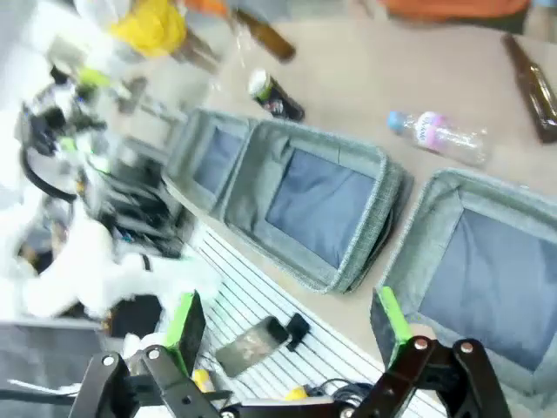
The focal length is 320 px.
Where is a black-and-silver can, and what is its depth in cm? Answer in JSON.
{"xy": [264, 87], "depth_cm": 55.8}
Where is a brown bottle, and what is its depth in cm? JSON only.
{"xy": [264, 34], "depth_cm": 64.9}
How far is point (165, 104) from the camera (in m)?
2.00
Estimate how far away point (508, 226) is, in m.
0.34
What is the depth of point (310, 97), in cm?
64.9
